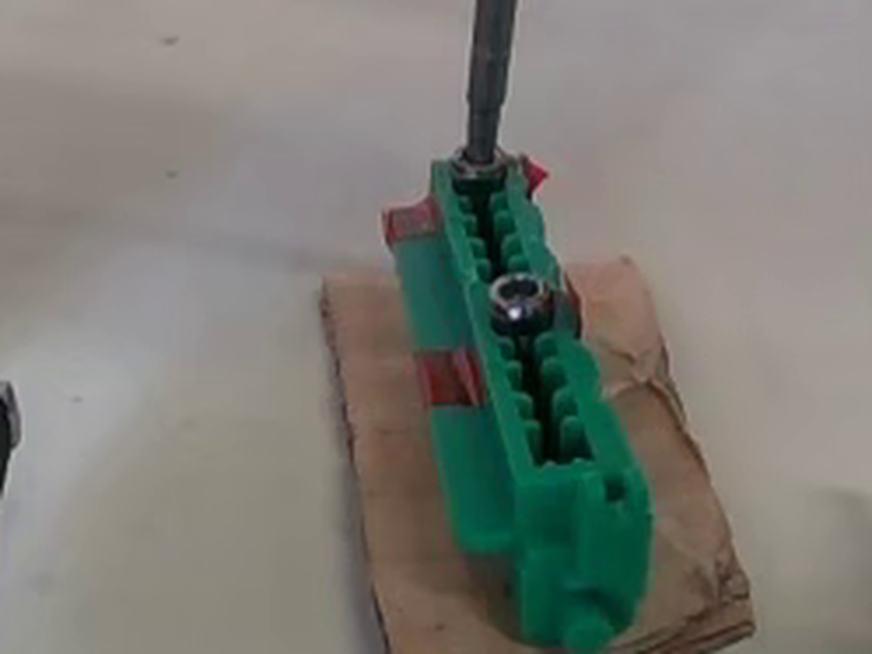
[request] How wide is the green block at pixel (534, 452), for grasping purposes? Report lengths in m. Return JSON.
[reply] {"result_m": 0.013}
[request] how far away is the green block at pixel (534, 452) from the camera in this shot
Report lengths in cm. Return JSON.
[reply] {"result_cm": 9.8}
